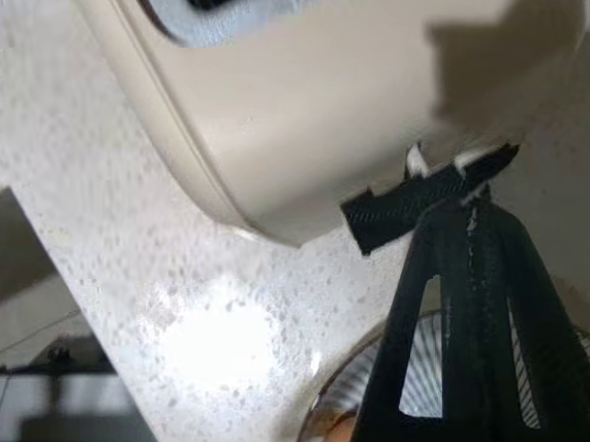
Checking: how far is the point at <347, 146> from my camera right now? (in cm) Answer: 18.0 cm
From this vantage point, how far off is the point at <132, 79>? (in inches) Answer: 7.2 in
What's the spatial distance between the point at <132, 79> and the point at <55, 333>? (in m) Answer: 1.111 m
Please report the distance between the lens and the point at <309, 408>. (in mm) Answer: 340 mm
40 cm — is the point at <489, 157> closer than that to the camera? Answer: Yes
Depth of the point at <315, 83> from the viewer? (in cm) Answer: 17.6 cm
